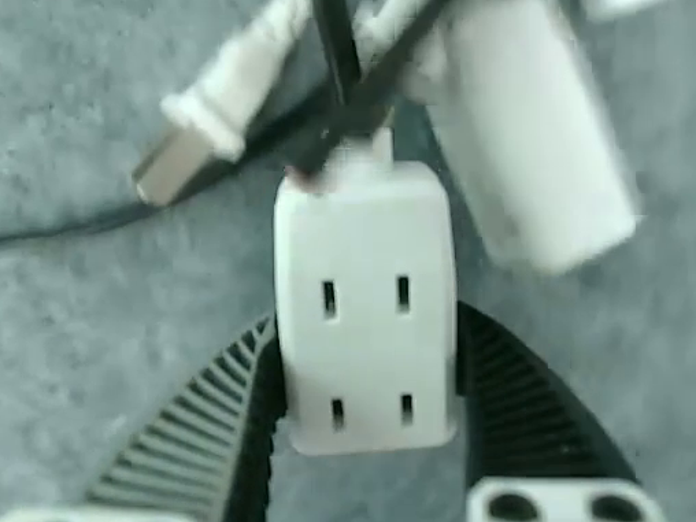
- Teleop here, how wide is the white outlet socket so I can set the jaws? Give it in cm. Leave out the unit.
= 3.0
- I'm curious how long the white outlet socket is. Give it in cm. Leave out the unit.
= 5.2
